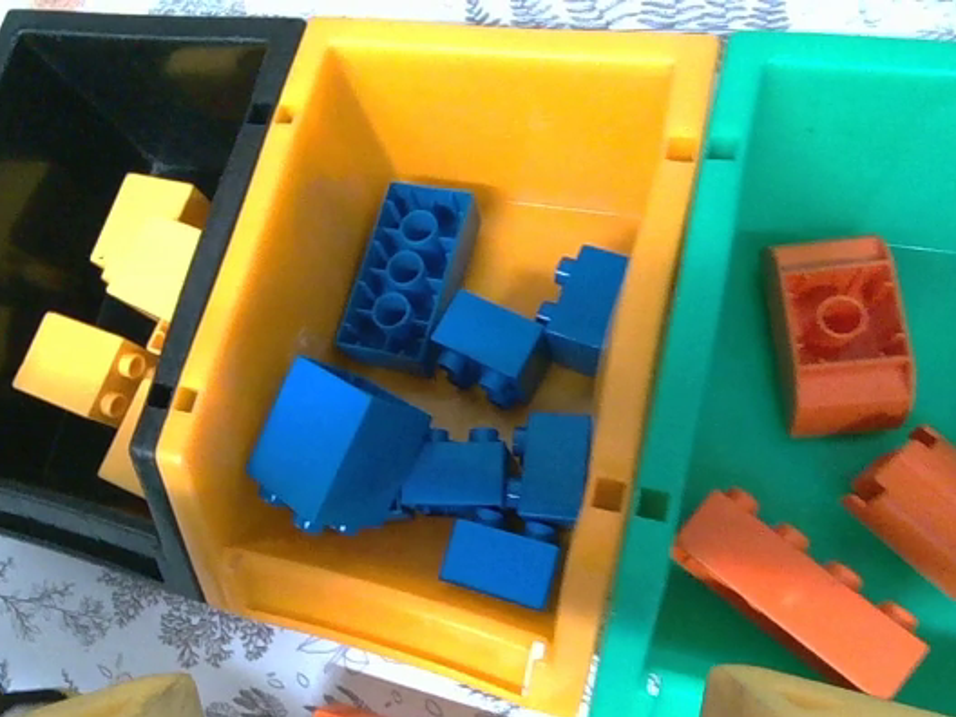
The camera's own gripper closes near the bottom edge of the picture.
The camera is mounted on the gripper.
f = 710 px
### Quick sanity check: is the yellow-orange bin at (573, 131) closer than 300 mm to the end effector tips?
Yes.

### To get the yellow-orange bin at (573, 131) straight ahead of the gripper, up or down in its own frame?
In the gripper frame, the vertical direction toward the yellow-orange bin at (573, 131) is up.

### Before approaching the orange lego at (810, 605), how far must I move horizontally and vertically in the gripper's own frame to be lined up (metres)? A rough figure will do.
To line the gripper up with the orange lego at (810, 605) in its own frame, it should move 0.09 m to the right and 0.05 m down.

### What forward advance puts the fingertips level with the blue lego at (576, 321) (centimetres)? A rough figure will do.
Around 14 cm forward.

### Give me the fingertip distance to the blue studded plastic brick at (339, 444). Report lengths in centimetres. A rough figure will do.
11 cm.

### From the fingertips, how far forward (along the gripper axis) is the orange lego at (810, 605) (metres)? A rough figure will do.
Something like 0.08 m.

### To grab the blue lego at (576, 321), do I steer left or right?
That's right.

